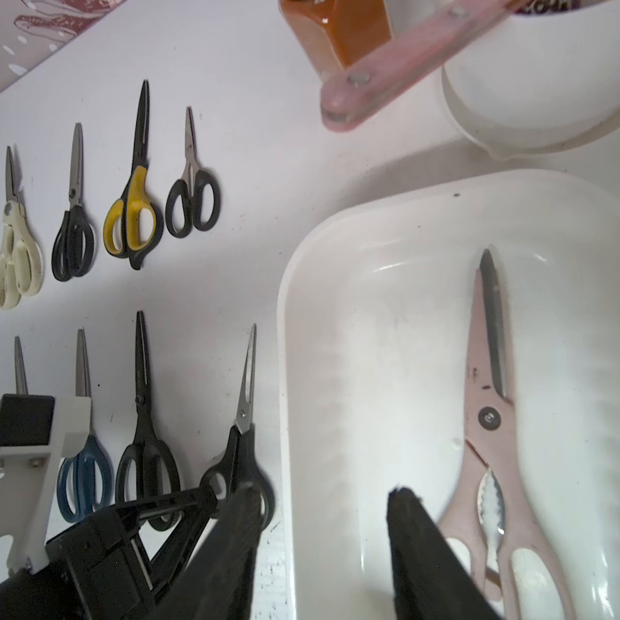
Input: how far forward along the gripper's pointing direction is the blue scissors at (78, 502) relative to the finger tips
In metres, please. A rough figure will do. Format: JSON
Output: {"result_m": 0.15}
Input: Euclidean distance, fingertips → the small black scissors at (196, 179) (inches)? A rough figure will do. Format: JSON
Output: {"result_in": 11}
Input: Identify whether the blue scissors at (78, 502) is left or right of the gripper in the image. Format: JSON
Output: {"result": "left"}
